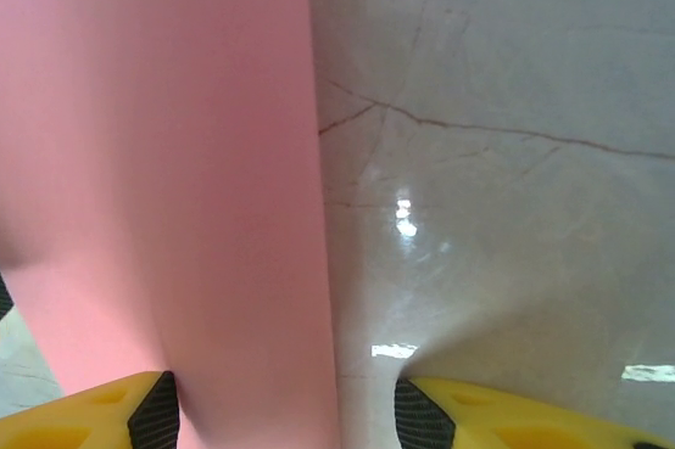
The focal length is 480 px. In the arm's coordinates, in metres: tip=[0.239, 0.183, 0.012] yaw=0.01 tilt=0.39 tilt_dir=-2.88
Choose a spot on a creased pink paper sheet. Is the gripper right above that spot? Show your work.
Creased pink paper sheet: at (111, 72)
Where the gripper would land: (296, 382)
Offset right in the image ≈ -0.029 m
Offset up in the image ≈ 0.059 m
Image right, in the arm's axes = (cos(yaw), sin(yaw)) = (cos(0.01), sin(0.01)) = (1.000, 0.010)
Image up, in the arm's axes = (-sin(yaw), cos(yaw)) = (-0.010, 1.000)
Move = offset right * image right + offset up * image up = -0.029 * (1.000, 0.010) + 0.059 * (-0.010, 1.000) = (-0.030, 0.059) m
Goal = tip + move = (0.239, 0.183) + (-0.030, 0.059) = (0.209, 0.242) m
Length of the move = sqrt((-0.030)^2 + 0.059^2) = 0.066 m
Lined up (within 0.02 m)? 0.066 >= 0.02, so no
